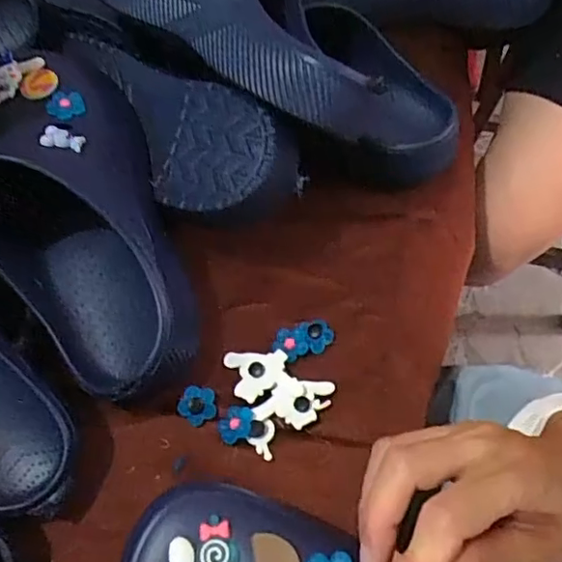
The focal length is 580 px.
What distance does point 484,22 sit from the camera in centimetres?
64.1

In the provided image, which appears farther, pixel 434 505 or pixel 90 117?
pixel 90 117

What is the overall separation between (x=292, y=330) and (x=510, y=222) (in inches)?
13.21

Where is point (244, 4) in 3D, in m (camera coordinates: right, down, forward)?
(-0.024, -0.180, 0.379)

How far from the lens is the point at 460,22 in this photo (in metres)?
0.63

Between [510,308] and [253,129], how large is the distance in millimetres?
919

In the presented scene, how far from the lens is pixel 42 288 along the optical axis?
40.4cm

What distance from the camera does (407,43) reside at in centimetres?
68.3

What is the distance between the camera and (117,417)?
0.40 metres

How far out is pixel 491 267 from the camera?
2.112 feet

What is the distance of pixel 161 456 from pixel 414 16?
0.52 m

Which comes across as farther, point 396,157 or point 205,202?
point 396,157

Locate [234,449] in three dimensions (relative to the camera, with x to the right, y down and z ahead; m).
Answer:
(-0.030, 0.107, 0.369)

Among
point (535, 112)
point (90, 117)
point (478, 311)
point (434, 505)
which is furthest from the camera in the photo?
point (478, 311)

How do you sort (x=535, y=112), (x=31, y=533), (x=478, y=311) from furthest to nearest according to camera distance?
(x=478, y=311)
(x=535, y=112)
(x=31, y=533)

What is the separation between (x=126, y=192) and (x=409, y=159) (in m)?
0.23

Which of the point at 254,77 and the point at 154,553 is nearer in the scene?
the point at 154,553

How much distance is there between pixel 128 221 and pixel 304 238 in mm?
154

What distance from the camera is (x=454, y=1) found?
60.1 cm

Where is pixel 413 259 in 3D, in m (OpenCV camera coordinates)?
(0.106, -0.017, 0.463)

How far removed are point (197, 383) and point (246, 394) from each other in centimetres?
3.7

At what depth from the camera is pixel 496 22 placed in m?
0.64

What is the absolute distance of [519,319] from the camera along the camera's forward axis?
1.16 m
